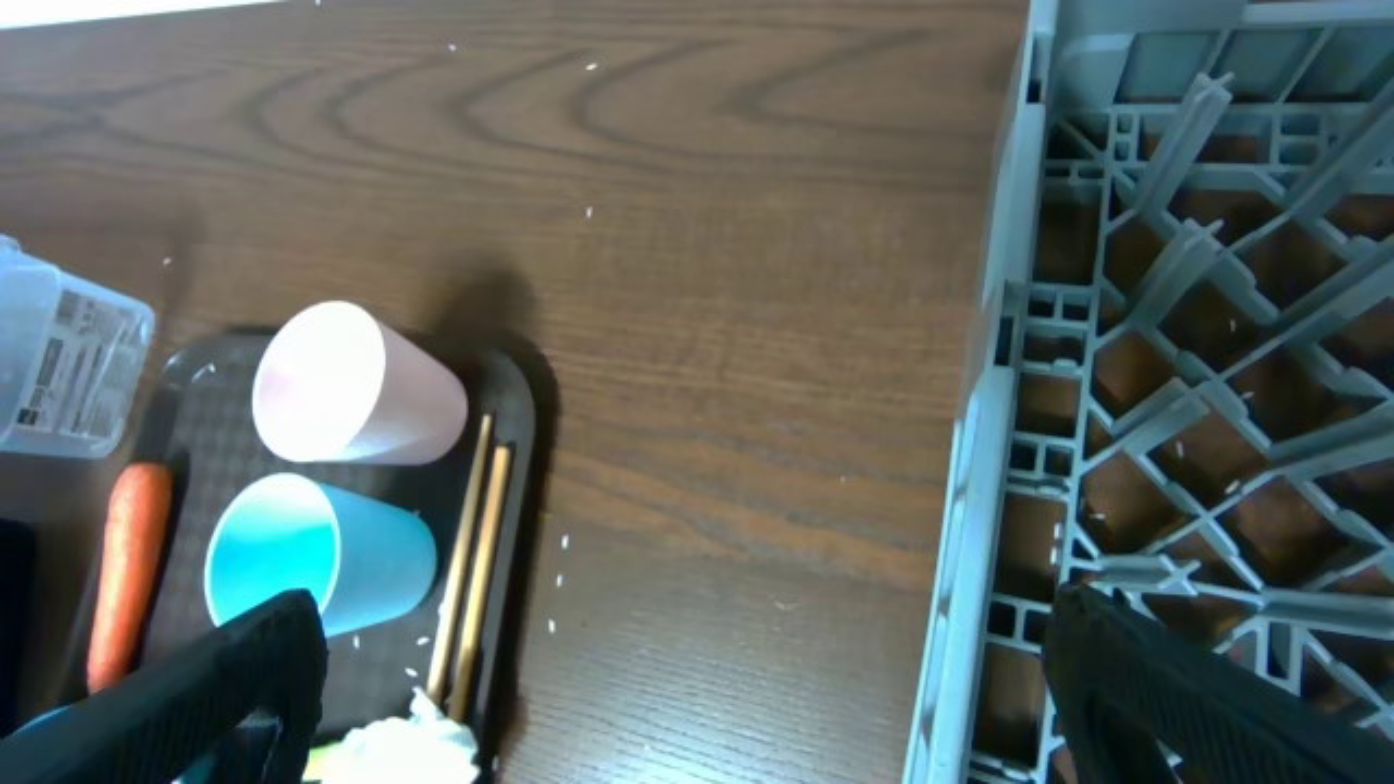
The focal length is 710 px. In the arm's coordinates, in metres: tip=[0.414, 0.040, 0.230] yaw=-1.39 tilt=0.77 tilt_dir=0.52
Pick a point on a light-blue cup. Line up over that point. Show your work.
Light-blue cup: pixel (312, 536)
Going straight down, the gripper lands at: (860, 615)
Error right in the picture ≈ -0.261 m
Error up in the picture ≈ 0.035 m
Picture right, in the arm's axes = (cos(yaw), sin(yaw)) = (cos(-1.39), sin(-1.39)) = (0.180, -0.984)
Picture up, in the arm's axes = (-sin(yaw), cos(yaw)) = (0.984, 0.180)
Move = error right · picture right + error up · picture up = -0.261 · (0.180, -0.984) + 0.035 · (0.984, 0.180) = (-0.013, 0.263) m
Goal = tip + move = (0.414, 0.040) + (-0.013, 0.263) = (0.401, 0.303) m
Length of the move = √((-0.013)² + 0.263²) = 0.263 m
Lined up already (within 0.02 m)? 0.263 ≥ 0.02, so no
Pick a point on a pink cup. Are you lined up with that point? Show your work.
Pink cup: pixel (356, 395)
Going straight down, the gripper lands at: (860, 615)
Error right in the picture ≈ -0.218 m
Error up in the picture ≈ 0.098 m
Picture right, in the arm's axes = (cos(yaw), sin(yaw)) = (cos(-1.39), sin(-1.39)) = (0.180, -0.984)
Picture up, in the arm's axes = (-sin(yaw), cos(yaw)) = (0.984, 0.180)
Move = error right · picture right + error up · picture up = -0.218 · (0.180, -0.984) + 0.098 · (0.984, 0.180) = (0.057, 0.232) m
Goal = tip + move = (0.414, 0.040) + (0.057, 0.232) = (0.471, 0.272) m
Length of the move = √(0.057² + 0.232²) = 0.239 m
Lined up (within 0.02 m)? 0.239 ≥ 0.02, so no
